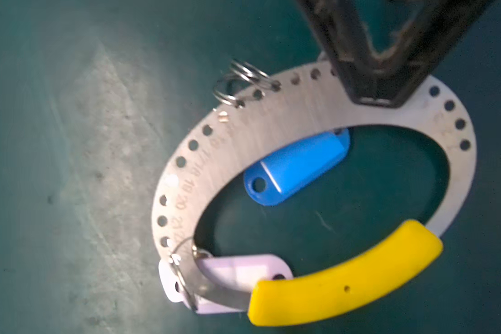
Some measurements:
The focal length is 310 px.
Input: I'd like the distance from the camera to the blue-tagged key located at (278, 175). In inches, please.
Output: 4.9
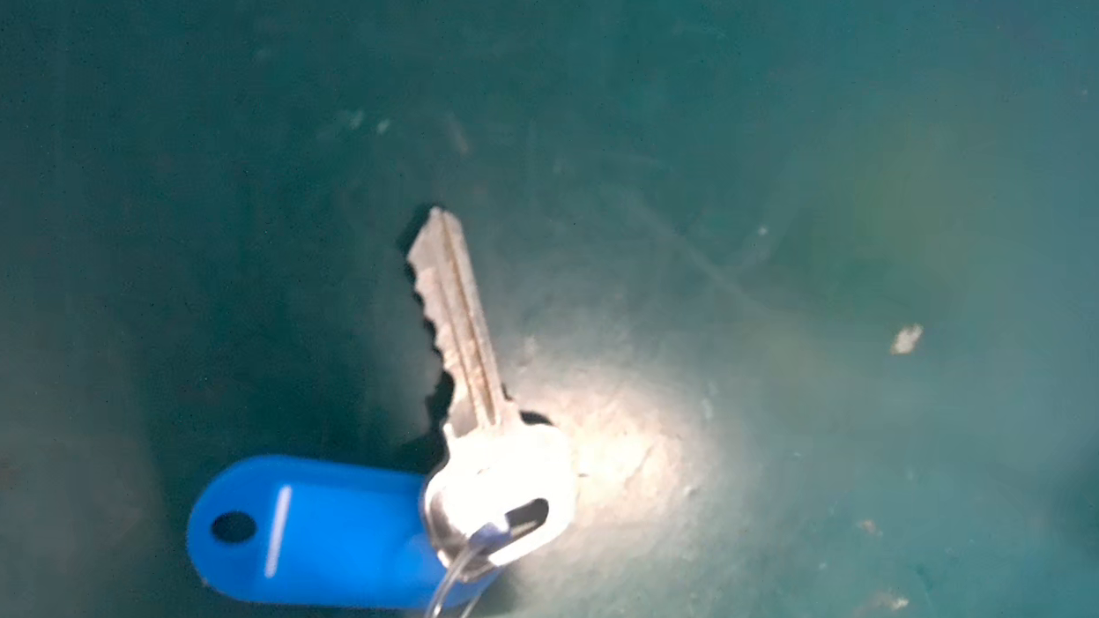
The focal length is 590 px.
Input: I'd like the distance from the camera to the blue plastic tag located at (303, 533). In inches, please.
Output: 3.3
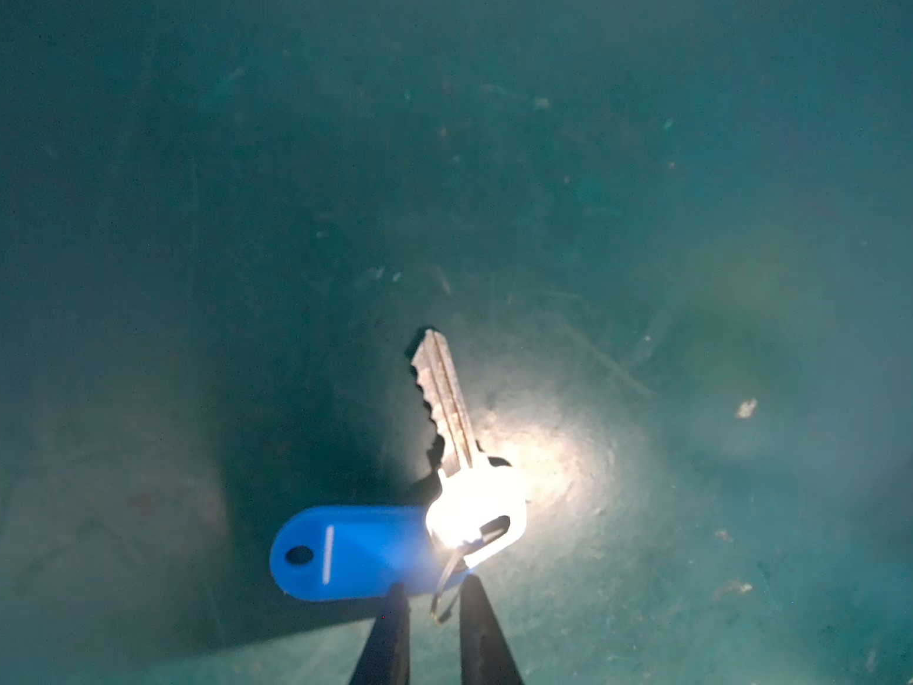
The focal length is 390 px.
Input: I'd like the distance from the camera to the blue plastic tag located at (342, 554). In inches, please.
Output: 3.3
